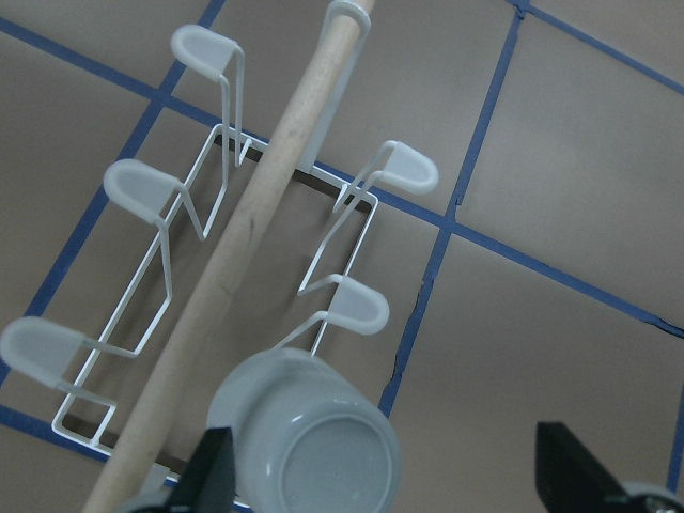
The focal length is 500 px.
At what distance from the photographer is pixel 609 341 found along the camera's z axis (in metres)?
0.410

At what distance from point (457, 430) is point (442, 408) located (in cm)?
1.9

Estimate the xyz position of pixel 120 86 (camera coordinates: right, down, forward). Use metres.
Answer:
(-0.164, -0.127, 0.364)

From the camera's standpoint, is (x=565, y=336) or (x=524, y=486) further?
(x=565, y=336)

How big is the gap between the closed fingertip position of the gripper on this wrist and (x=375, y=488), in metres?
0.035

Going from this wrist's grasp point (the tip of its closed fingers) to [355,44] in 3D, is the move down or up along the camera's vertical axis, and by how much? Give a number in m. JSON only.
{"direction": "up", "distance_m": 0.149}

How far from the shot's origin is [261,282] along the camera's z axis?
0.354 metres

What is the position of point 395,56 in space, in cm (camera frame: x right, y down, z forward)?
(4.5, -17.4, 42.7)

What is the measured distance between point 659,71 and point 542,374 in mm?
341

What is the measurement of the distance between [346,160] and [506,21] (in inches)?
8.66

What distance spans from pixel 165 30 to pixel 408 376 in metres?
0.322

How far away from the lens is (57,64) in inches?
14.02

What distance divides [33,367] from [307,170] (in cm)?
23.8

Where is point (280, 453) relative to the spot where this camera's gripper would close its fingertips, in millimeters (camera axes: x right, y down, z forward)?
(-34, 10, 12)

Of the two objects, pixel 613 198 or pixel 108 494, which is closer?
pixel 108 494

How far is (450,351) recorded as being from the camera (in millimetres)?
376

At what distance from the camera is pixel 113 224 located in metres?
0.340

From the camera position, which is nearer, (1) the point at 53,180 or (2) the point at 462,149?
(1) the point at 53,180

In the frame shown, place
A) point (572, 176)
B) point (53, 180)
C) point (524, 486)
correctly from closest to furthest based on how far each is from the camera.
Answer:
1. point (53, 180)
2. point (524, 486)
3. point (572, 176)

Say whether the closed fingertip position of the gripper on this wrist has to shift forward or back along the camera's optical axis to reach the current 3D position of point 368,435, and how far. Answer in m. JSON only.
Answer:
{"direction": "forward", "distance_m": 0.022}

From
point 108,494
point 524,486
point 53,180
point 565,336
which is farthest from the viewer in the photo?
point 565,336

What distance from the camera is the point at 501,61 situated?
17.79 inches

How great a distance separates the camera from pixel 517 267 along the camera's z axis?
0.406m

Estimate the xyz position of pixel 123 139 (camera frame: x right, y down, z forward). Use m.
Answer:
(-0.158, -0.085, 0.355)

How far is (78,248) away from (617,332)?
16.52 inches

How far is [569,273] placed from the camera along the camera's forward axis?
1.366ft

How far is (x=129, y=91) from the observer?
1.195ft
